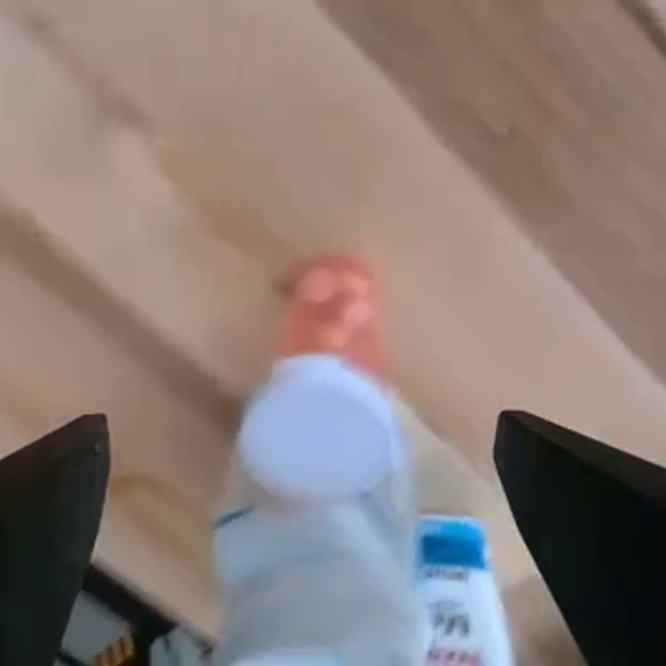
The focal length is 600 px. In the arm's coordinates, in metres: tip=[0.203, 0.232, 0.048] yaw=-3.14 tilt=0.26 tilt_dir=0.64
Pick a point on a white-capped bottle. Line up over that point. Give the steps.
White-capped bottle: at (317, 444)
Where the gripper would land: (312, 435)
Error right in the image ≈ 0.001 m
Error up in the image ≈ 0.003 m
Image right, in the arm's axes = (cos(yaw), sin(yaw)) = (cos(-3.14), sin(-3.14)) = (-1.000, -0.002)
Image up, in the arm's axes = (-sin(yaw), cos(yaw)) = (0.002, -1.000)
Move = error right × image right + error up × image up = 0.001 × (-1.000, -0.002) + 0.003 × (0.002, -1.000) = (-0.001, -0.003) m
Target = tip + move = (0.203, 0.232) + (-0.001, -0.003) = (0.202, 0.229) m
Length of the move = √((-0.001)² + (-0.003)²) = 0.003 m
Lined up before the move (within 0.02 m)? 0.003 < 0.02, so yes
